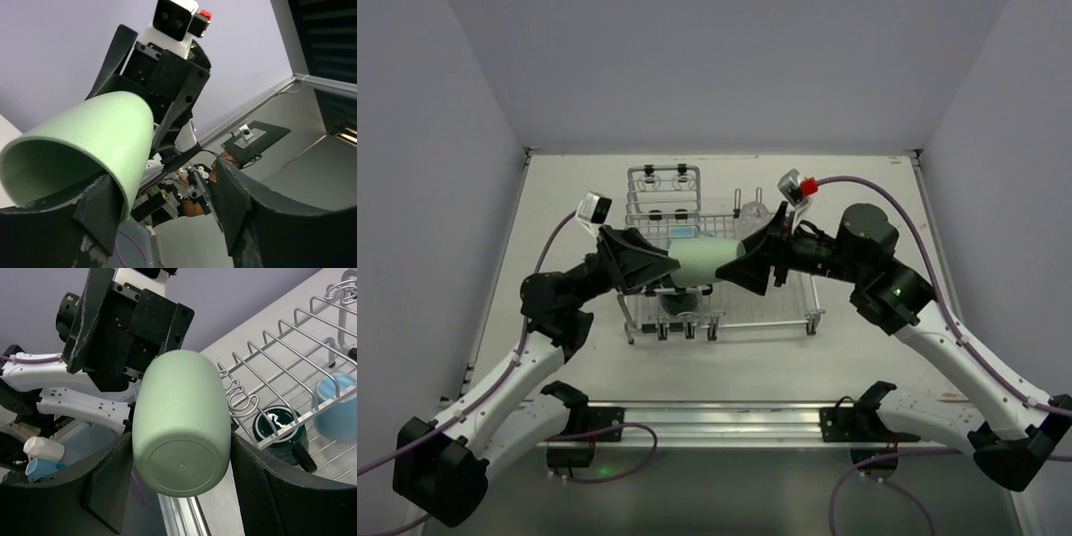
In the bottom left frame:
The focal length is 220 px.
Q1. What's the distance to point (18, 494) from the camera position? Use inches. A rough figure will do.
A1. 2

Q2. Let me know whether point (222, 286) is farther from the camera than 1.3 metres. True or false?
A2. False

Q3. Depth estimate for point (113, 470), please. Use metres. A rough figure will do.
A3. 0.10

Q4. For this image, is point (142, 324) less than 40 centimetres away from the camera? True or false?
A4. True

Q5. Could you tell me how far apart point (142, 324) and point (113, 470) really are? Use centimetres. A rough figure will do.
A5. 18

